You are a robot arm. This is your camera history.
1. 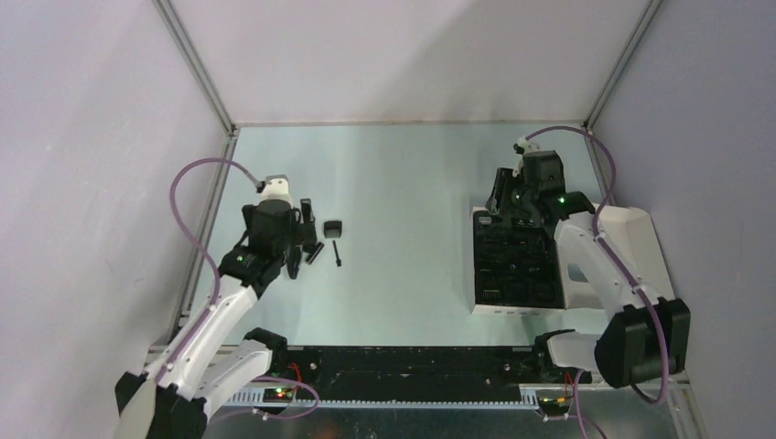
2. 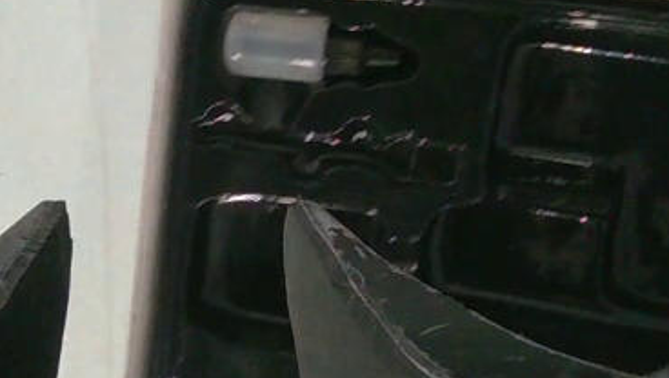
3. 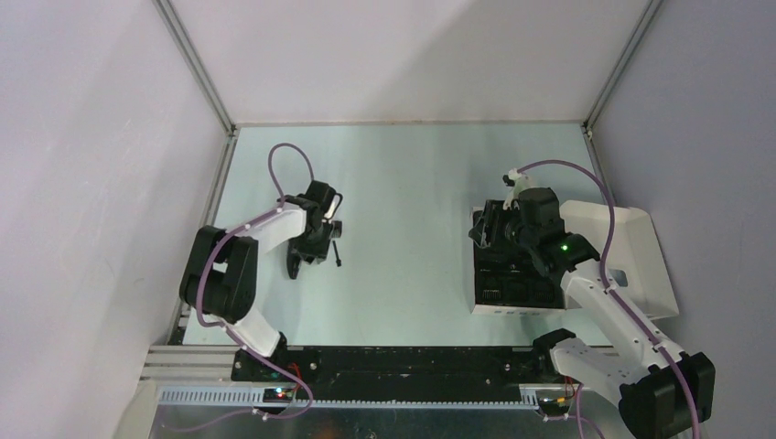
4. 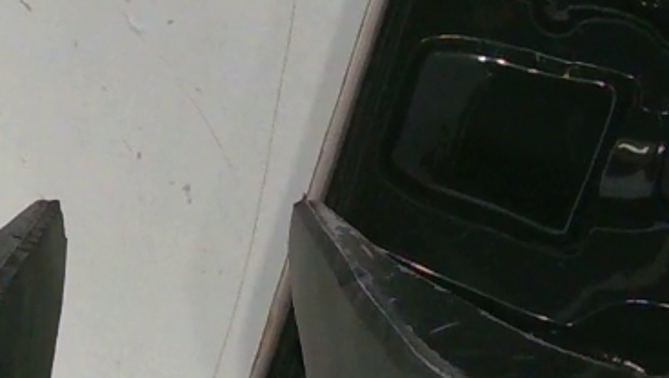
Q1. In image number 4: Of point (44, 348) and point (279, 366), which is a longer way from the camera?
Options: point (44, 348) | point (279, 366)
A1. point (279, 366)

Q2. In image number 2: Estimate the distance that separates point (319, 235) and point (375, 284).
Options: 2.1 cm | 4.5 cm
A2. 2.1 cm

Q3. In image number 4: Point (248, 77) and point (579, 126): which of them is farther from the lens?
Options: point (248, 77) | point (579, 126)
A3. point (248, 77)

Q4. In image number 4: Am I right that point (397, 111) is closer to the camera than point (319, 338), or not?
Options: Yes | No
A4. No

